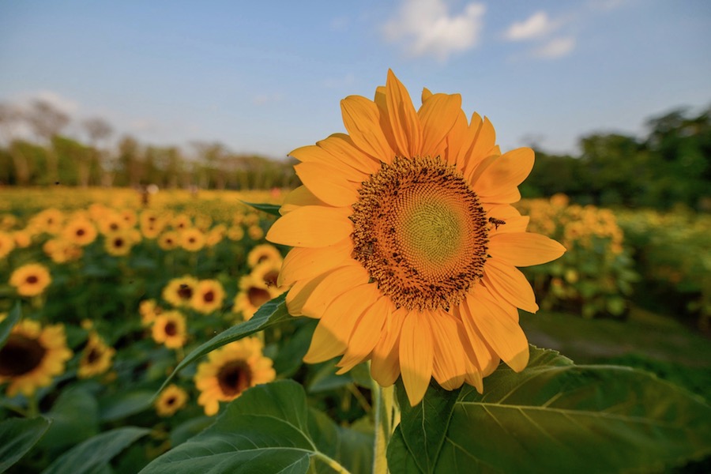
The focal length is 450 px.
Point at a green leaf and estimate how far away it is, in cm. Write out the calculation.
Position in the image: (238, 332)
Edge pixels: (156, 393), (285, 303)
Size in the image = sqrt((285 - 156)^2 + (393 - 303)^2) = 157 px
True size ≈ 8.7 cm
Depth = focal length * true size / size in the image = 450 * 8.7 / 157 = 24.9 cm
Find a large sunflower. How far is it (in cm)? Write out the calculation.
Position in the image: (411, 242)
Edge pixels: (388, 73), (442, 386)
Size in the image = sqrt((442 - 388)^2 + (386 - 73)^2) = 318 px
True size ≈ 19.6 cm
Depth = focal length * true size / size in the image = 450 * 19.6 / 318 = 27.7 cm
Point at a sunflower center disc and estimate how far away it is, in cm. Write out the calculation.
Position in the image: (420, 233)
Edge pixels: (396, 159), (444, 307)
Size in the image = sqrt((444 - 396)^2 + (307 - 159)^2) = 156 px
True size ≈ 10.1 cm
Depth = focal length * true size / size in the image = 450 * 10.1 / 156 = 29.1 cm
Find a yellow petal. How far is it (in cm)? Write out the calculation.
Position in the image: (416, 355)
Edge pixels: (414, 405), (416, 310)
Size in the image = sqrt((416 - 414)^2 + (405 - 310)^2) = 95 px
True size ≈ 5.5 cm
Depth = focal length * true size / size in the image = 450 * 5.5 / 95 = 26.1 cm
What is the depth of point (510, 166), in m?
0.277
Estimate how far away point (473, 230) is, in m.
0.295
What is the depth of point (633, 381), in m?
0.196
